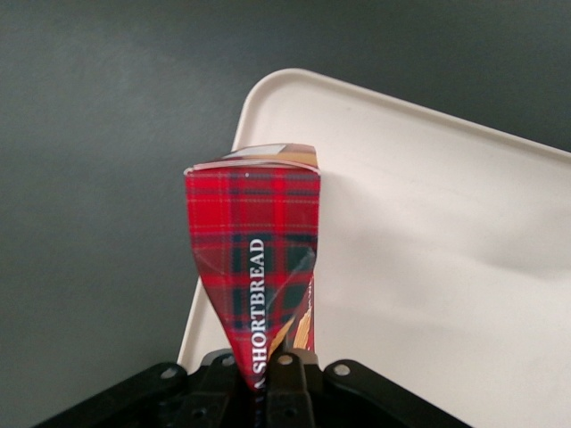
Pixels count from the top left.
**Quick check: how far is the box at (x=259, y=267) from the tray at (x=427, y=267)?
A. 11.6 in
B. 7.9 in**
B

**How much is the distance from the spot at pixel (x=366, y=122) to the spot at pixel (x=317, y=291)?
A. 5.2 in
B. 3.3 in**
A

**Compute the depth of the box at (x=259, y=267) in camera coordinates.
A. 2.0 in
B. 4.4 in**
B

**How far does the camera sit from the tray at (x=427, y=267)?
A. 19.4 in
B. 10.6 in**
B

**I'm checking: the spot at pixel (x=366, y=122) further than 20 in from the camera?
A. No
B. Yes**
A

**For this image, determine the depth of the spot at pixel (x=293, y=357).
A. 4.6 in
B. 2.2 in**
A

